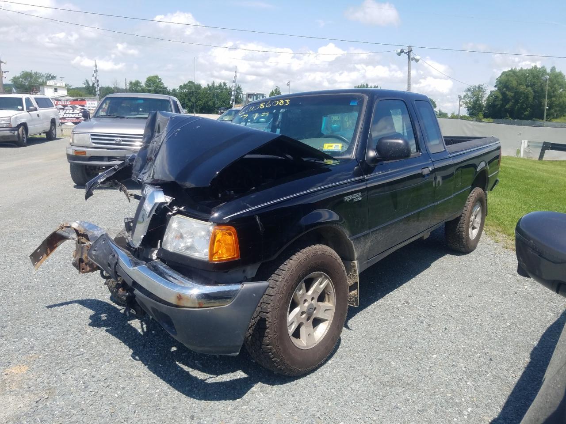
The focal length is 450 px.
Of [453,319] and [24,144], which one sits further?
[24,144]

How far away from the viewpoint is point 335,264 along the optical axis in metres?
3.06

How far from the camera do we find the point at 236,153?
9.01 ft

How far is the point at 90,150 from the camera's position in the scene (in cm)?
898

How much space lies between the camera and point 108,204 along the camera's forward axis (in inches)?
302

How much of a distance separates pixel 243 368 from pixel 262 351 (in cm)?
49

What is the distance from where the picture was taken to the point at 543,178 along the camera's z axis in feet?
40.5

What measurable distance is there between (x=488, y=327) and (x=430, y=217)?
124cm

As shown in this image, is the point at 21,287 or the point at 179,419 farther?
the point at 21,287

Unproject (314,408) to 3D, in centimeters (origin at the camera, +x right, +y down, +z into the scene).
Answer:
(19, 117, 269)

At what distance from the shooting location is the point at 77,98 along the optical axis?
4062 centimetres

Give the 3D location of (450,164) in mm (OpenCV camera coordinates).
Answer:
(1788, -502, 4816)

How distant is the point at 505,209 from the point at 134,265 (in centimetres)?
729

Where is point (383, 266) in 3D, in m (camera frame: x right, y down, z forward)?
(1.14, 0.62, 5.12)

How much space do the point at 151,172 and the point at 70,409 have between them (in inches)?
63.1

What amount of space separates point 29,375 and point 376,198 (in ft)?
8.89

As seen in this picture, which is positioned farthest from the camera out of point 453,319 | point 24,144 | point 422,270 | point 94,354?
point 24,144

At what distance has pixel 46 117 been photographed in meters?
19.8

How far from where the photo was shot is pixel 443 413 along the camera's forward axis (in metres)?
2.67

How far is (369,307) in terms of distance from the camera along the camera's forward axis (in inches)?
160

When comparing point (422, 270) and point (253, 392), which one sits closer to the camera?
point (253, 392)

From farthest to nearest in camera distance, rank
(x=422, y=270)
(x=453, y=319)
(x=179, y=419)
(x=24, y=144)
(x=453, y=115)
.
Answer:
(x=453, y=115)
(x=24, y=144)
(x=422, y=270)
(x=453, y=319)
(x=179, y=419)

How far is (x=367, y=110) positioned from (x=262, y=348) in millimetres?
2153
